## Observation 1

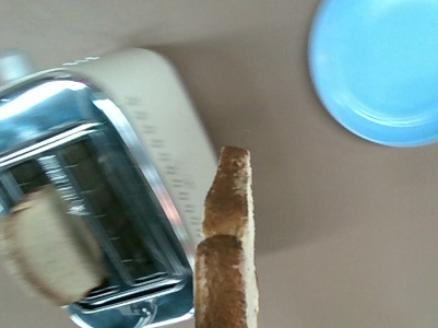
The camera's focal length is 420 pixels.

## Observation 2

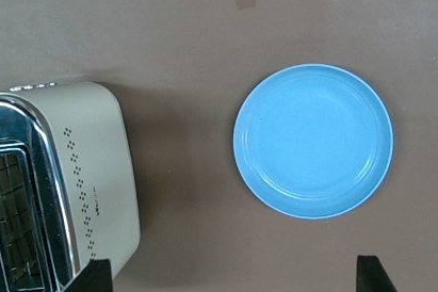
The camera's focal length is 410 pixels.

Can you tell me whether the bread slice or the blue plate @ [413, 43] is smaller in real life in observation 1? The bread slice
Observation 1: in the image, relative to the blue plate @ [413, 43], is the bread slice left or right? Left
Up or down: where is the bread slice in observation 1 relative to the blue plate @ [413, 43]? Down
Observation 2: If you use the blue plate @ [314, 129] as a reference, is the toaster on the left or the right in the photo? Left
